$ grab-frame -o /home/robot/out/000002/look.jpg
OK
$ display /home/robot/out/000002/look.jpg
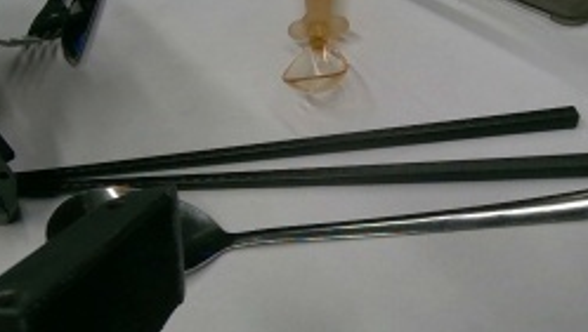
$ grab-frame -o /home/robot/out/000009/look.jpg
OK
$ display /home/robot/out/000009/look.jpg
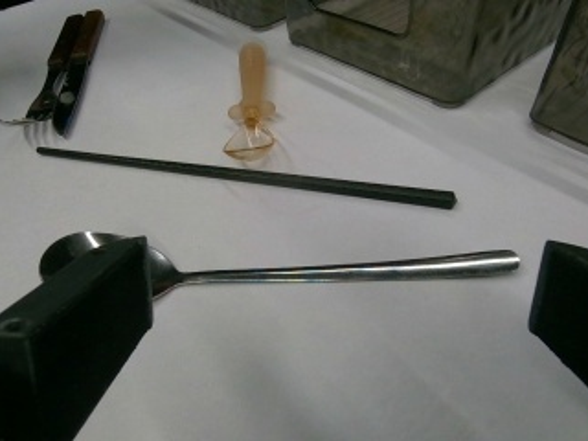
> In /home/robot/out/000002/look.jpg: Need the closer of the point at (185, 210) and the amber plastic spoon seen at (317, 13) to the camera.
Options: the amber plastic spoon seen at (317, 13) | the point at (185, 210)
the point at (185, 210)
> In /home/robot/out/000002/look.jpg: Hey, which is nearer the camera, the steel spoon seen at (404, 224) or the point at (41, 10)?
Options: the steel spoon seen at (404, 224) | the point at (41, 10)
the steel spoon seen at (404, 224)
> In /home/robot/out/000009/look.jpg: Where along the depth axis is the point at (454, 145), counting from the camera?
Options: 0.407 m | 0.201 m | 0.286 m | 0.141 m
0.201 m
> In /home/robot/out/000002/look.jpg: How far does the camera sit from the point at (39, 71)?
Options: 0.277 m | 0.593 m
0.277 m
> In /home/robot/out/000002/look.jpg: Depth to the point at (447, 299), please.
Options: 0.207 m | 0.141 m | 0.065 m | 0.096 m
0.141 m
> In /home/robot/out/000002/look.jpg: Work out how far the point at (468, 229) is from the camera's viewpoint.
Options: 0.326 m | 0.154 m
0.154 m
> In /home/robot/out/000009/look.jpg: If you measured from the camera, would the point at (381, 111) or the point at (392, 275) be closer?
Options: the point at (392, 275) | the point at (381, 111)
the point at (392, 275)
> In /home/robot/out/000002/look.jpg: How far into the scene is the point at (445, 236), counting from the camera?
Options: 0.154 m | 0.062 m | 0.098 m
0.154 m
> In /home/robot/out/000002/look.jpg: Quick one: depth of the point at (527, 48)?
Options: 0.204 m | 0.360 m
0.204 m
